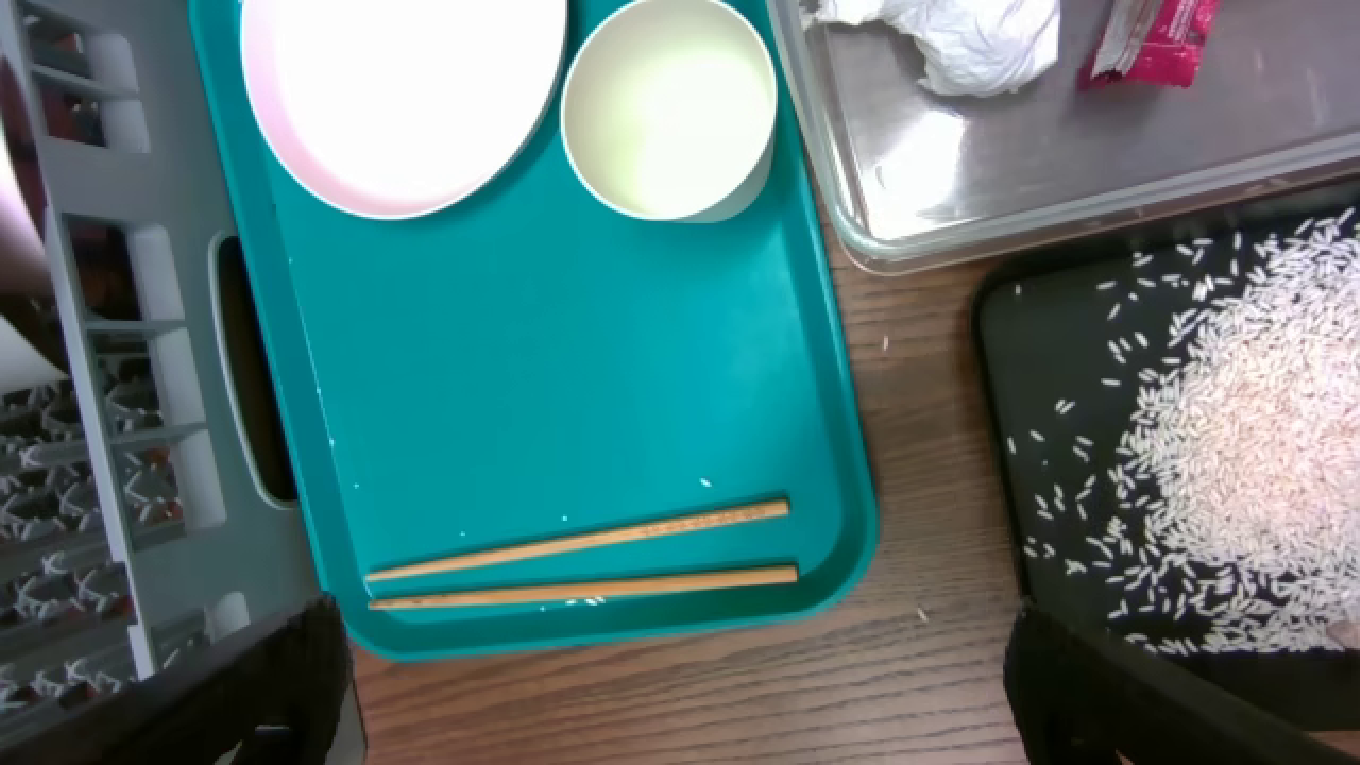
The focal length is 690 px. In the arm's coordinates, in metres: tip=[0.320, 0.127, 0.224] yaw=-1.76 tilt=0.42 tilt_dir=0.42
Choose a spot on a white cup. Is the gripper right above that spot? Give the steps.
White cup: pixel (672, 92)
Where the gripper would land: (799, 413)
Error right in the image ≈ -0.041 m
Error up in the image ≈ 0.122 m
Image right, in the arm's axes = (cos(yaw), sin(yaw)) = (cos(-1.76), sin(-1.76)) = (-0.188, -0.982)
Image up, in the arm's axes = (-sin(yaw), cos(yaw)) = (0.982, -0.188)
Move = error right * image right + error up * image up = -0.041 * (-0.188, -0.982) + 0.122 * (0.982, -0.188) = (0.128, 0.017) m
New position = tip + move = (0.320, 0.127) + (0.128, 0.017) = (0.448, 0.144) m
Distance to move = sqrt(0.128^2 + 0.017^2) = 0.129 m
Lined up (within 0.02 m)? 0.129 >= 0.02, so no
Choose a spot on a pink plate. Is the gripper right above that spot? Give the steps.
Pink plate: pixel (398, 86)
Where the gripper would land: (799, 413)
Error right in the image ≈ -0.208 m
Error up in the image ≈ 0.162 m
Image right, in the arm's axes = (cos(yaw), sin(yaw)) = (cos(-1.76), sin(-1.76)) = (-0.188, -0.982)
Image up, in the arm's axes = (-sin(yaw), cos(yaw)) = (0.982, -0.188)
Move = error right * image right + error up * image up = -0.208 * (-0.188, -0.982) + 0.162 * (0.982, -0.188) = (0.198, 0.174) m
New position = tip + move = (0.320, 0.127) + (0.198, 0.174) = (0.518, 0.301) m
Distance to move = sqrt(0.198^2 + 0.174^2) = 0.264 m
Lined up (within 0.02 m)? 0.264 >= 0.02, so no
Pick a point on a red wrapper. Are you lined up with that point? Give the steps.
Red wrapper: pixel (1150, 52)
Where the gripper would land: (799, 413)
Error right in the image ≈ 0.117 m
Error up in the image ≈ 0.133 m
Image right, in the arm's axes = (cos(yaw), sin(yaw)) = (cos(-1.76), sin(-1.76)) = (-0.188, -0.982)
Image up, in the arm's axes = (-sin(yaw), cos(yaw)) = (0.982, -0.188)
Move = error right * image right + error up * image up = 0.117 * (-0.188, -0.982) + 0.133 * (0.982, -0.188) = (0.109, -0.140) m
New position = tip + move = (0.320, 0.127) + (0.109, -0.140) = (0.429, -0.013) m
Distance to move = sqrt(0.109^2 + (-0.140)^2) = 0.177 m
Lined up (within 0.02 m)? 0.177 >= 0.02, so no
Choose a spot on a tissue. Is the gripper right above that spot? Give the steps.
Tissue: pixel (984, 39)
Where the gripper would land: (799, 413)
Error right in the image ≈ 0.067 m
Error up in the image ≈ 0.145 m
Image right, in the arm's axes = (cos(yaw), sin(yaw)) = (cos(-1.76), sin(-1.76)) = (-0.188, -0.982)
Image up, in the arm's axes = (-sin(yaw), cos(yaw)) = (0.982, -0.188)
Move = error right * image right + error up * image up = 0.067 * (-0.188, -0.982) + 0.145 * (0.982, -0.188) = (0.130, -0.093) m
New position = tip + move = (0.320, 0.127) + (0.130, -0.093) = (0.450, 0.034) m
Distance to move = sqrt(0.130^2 + (-0.093)^2) = 0.160 m
Lined up (within 0.02 m)? 0.160 >= 0.02, so no
